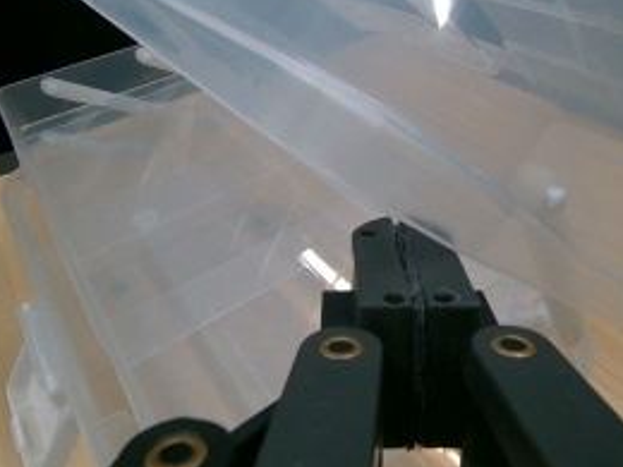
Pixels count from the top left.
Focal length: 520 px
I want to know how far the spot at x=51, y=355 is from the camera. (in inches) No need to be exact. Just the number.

9

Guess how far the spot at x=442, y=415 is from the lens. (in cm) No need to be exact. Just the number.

8

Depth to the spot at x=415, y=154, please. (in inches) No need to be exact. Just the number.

4

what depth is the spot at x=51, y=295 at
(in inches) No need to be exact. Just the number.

11

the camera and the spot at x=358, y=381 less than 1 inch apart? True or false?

False

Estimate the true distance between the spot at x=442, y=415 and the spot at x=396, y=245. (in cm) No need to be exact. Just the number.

3

